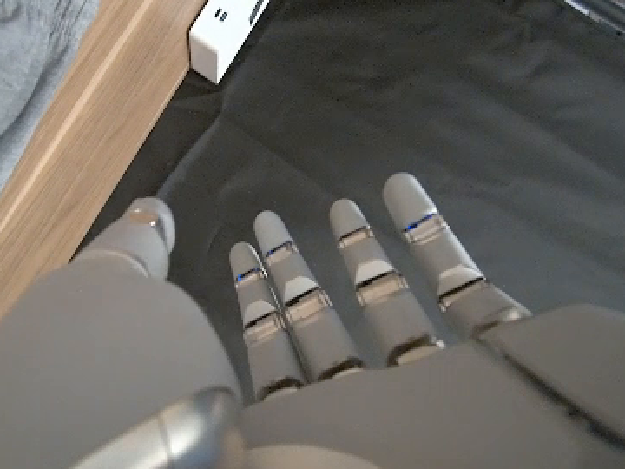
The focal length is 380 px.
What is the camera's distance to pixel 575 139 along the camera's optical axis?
0.626 m

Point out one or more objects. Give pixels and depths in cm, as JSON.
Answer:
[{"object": "dark curtain", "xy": [513, 143], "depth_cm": 61.0}]

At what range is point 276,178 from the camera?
0.536m

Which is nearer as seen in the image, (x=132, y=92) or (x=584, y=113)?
(x=132, y=92)

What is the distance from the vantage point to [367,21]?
61.3cm

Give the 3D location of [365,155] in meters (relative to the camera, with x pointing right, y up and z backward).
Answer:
(0.067, 0.097, -0.568)

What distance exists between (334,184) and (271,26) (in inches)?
9.13

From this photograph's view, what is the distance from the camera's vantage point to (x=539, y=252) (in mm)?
581

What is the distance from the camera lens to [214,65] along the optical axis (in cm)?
51.9

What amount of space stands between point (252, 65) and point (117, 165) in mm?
233

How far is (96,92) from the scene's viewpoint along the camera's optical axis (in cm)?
35.3

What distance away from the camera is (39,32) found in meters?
0.187

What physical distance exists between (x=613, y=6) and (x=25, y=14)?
31.18 inches

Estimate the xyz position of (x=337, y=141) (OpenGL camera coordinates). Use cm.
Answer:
(2.9, 11.5, -56.5)

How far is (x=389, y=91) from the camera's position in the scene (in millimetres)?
596

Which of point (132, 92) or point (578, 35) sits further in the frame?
point (578, 35)

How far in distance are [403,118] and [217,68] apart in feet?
0.862

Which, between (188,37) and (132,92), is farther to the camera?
(188,37)
